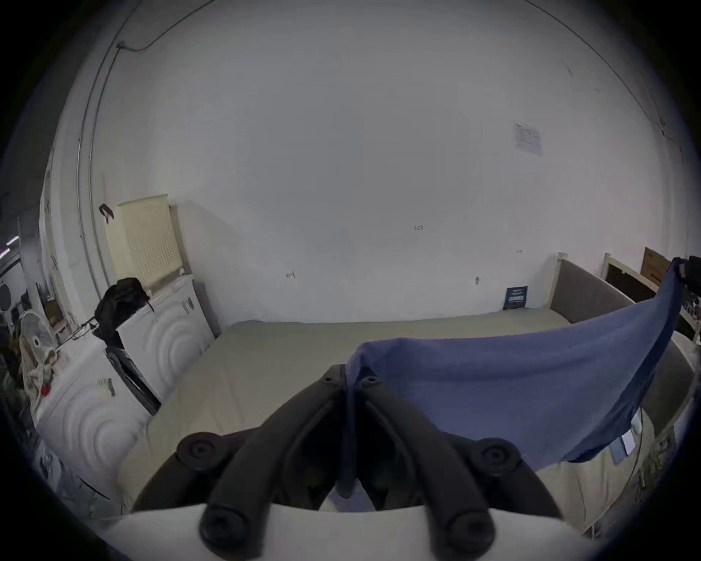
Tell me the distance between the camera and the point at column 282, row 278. Approximately 103.8cm
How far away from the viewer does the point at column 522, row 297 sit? Approximately 97.6cm
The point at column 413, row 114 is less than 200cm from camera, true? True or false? True
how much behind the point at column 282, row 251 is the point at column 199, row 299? Approximately 17.4cm
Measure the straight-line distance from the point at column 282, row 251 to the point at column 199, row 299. Approximately 75.6cm
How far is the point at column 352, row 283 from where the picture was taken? Approximately 101.9cm
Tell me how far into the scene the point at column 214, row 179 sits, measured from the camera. Approximately 84.7cm
